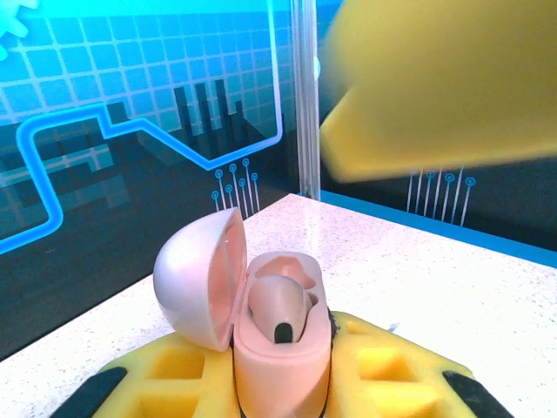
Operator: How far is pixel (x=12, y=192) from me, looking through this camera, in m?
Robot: 0.424 m
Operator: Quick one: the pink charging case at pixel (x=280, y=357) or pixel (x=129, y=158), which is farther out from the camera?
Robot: Pixel (x=129, y=158)
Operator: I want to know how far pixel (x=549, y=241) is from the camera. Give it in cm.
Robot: 57.5 cm
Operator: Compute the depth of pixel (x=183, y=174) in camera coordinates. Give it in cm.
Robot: 60.6 cm
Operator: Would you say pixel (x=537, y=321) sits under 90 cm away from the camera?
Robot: Yes
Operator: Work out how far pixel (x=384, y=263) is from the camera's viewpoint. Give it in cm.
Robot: 57.4 cm
